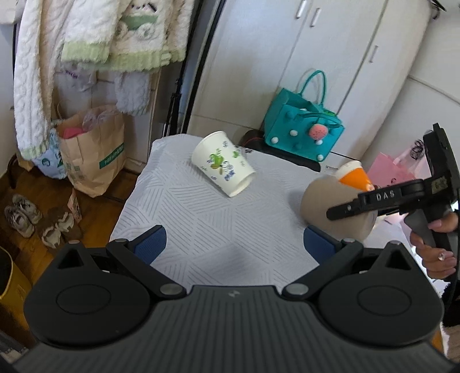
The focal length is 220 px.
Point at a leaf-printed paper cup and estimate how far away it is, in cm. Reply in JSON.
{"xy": [221, 161], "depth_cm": 28.7}
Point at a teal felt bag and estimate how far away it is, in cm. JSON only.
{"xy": [299, 126], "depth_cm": 75.2}
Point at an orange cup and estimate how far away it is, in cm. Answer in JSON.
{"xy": [352, 175], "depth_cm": 37.6}
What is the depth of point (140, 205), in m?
0.24
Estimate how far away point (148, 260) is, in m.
0.11
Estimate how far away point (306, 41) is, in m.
0.71
